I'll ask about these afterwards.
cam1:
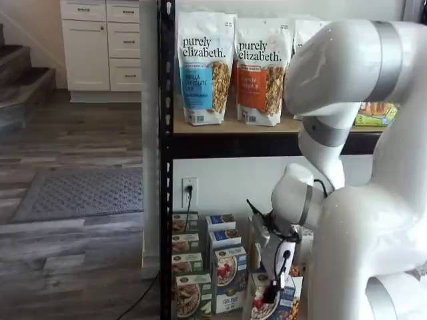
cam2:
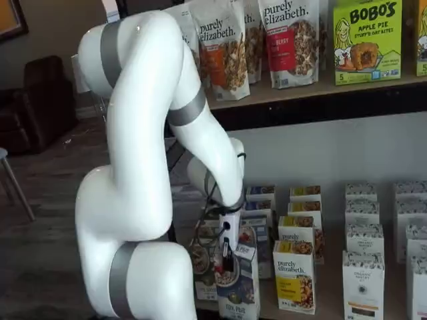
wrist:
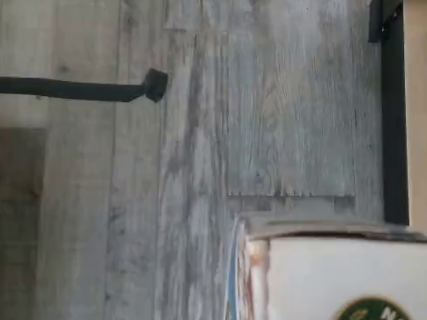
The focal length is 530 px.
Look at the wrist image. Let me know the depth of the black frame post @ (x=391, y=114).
About 52.3 cm
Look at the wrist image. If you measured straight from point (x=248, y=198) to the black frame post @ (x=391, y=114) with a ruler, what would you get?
About 16.7 cm
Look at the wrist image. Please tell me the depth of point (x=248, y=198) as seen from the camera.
About 54.2 cm
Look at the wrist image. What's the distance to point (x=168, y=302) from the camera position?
About 52.4 cm
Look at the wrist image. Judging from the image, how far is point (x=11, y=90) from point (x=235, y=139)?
About 23.4 cm
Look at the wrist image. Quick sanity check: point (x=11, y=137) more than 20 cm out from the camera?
Yep
